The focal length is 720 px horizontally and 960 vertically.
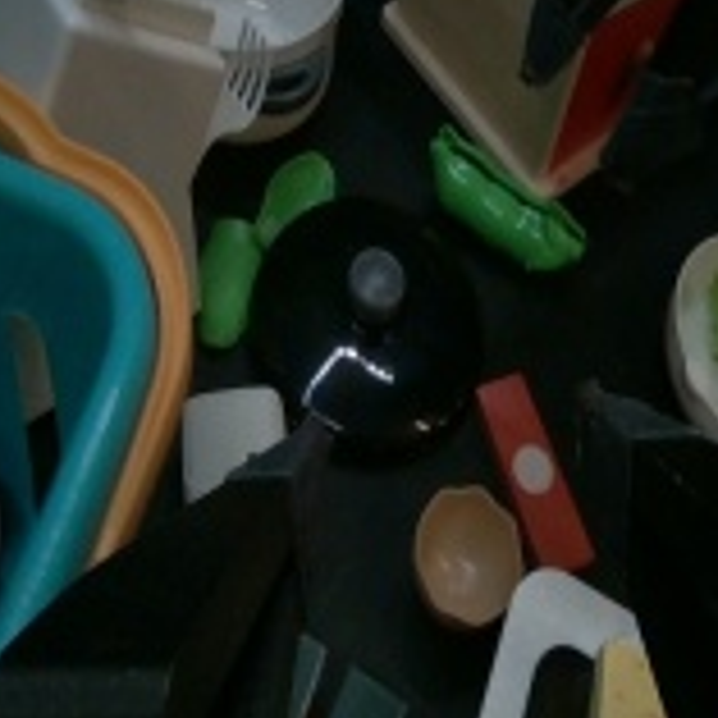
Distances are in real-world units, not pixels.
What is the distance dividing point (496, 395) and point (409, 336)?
48 millimetres

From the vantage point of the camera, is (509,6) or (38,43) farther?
(509,6)

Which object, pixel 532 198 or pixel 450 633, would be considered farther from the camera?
pixel 532 198

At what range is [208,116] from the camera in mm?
281

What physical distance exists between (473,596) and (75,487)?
0.581 ft

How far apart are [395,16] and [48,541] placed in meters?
0.373

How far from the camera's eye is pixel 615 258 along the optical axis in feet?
1.348

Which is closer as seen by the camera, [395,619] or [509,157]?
[395,619]

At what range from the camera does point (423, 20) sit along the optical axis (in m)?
0.445

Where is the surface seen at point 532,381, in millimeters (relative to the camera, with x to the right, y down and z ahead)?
(90, 9, 365)

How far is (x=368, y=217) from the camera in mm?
373

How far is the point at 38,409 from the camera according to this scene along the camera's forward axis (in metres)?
0.270

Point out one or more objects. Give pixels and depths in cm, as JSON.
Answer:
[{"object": "teal basket", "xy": [38, 326], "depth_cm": 23.3}, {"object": "salmon", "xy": [528, 464], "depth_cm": 33.2}]

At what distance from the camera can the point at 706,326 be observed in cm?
38.6

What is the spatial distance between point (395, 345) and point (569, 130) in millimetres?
155

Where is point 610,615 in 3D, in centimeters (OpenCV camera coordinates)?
(9.9, 7.6, 27.6)

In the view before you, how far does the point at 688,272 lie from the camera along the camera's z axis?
373mm

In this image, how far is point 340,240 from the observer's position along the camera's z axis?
0.361m
